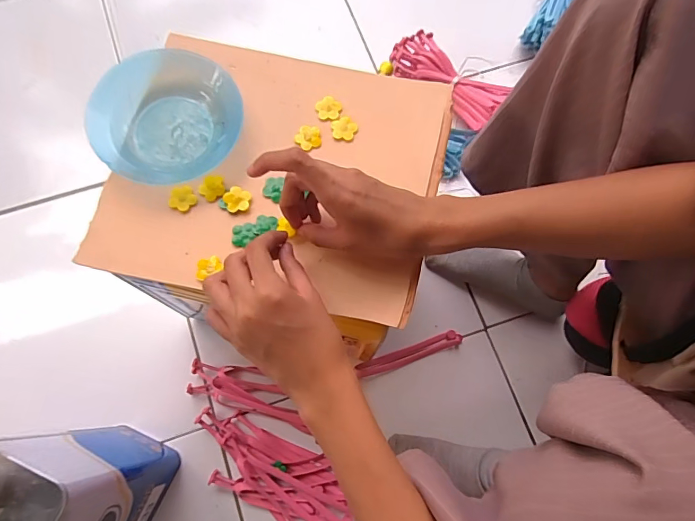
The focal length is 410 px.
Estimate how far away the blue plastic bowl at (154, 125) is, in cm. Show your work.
Endpoints: (84, 119), (243, 119)
Physical span ≈ 13.9 cm
Span in pixels = 243 - 84 = 159 px
Depth = focal length * physical span / span in pixels = 410 * 13.9 / 159 = 35.8 cm
